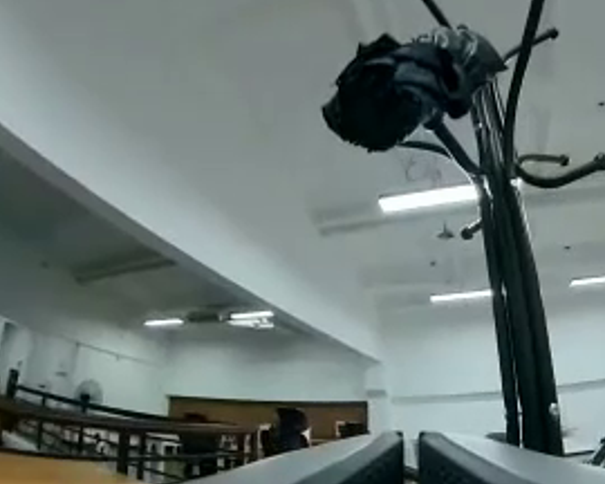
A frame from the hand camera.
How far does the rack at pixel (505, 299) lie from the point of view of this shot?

It's about 0.284 meters away.

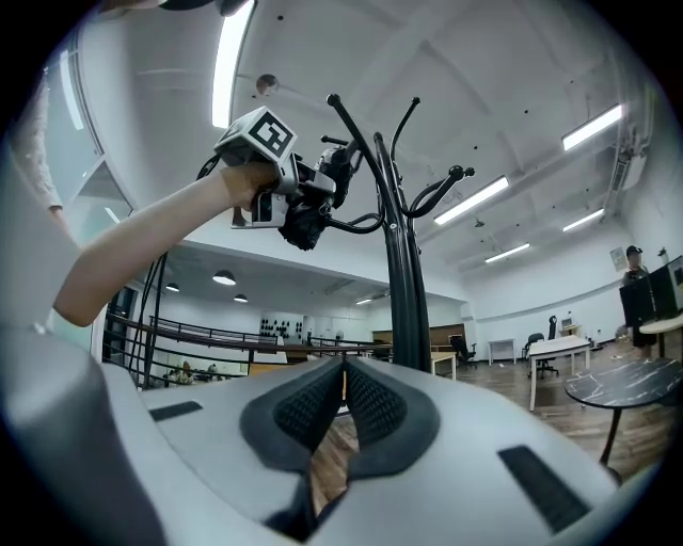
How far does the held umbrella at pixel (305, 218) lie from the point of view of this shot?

It's about 0.259 meters away.

